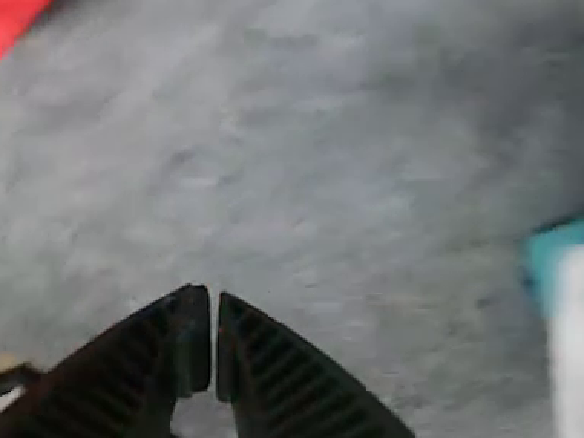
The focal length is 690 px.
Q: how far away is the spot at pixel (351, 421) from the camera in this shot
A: Its depth is about 0.100 m.
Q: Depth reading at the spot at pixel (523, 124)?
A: The depth is 0.183 m.
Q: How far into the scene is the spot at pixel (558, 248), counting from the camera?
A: It's roughly 0.190 m from the lens.
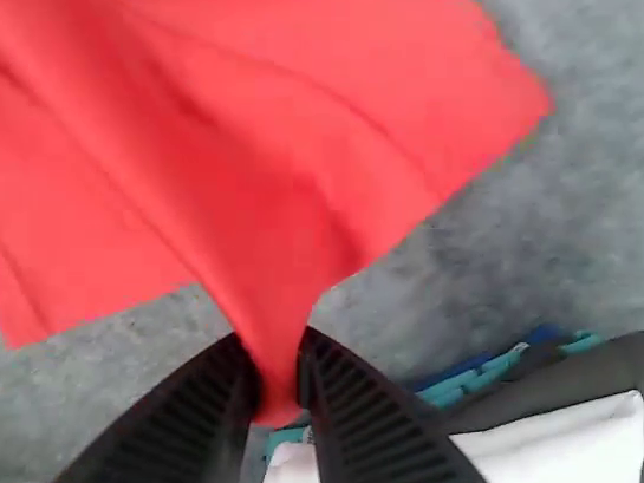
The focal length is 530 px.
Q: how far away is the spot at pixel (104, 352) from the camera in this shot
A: Its depth is about 0.244 m.
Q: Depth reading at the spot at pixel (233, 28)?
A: The depth is 0.200 m.
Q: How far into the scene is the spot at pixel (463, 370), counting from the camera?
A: It's roughly 0.261 m from the lens.
